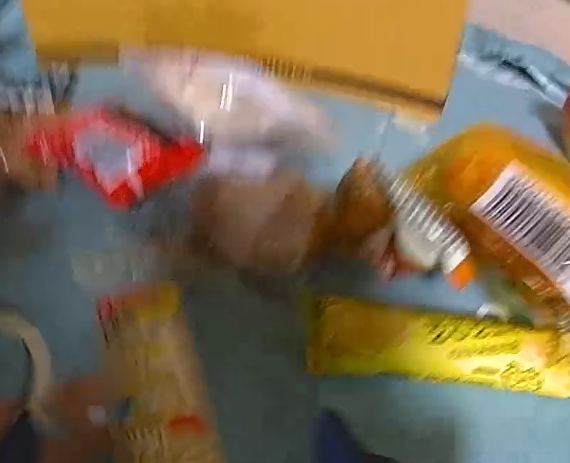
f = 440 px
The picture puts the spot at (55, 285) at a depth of 15.8 cm.
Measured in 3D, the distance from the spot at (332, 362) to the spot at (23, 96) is 29.6 cm.
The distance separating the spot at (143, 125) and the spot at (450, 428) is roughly 19.1 cm.
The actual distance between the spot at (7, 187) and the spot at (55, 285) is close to 8.7 cm.
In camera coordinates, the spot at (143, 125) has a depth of 20.9 cm.
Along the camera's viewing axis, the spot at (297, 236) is 15.5 cm out.
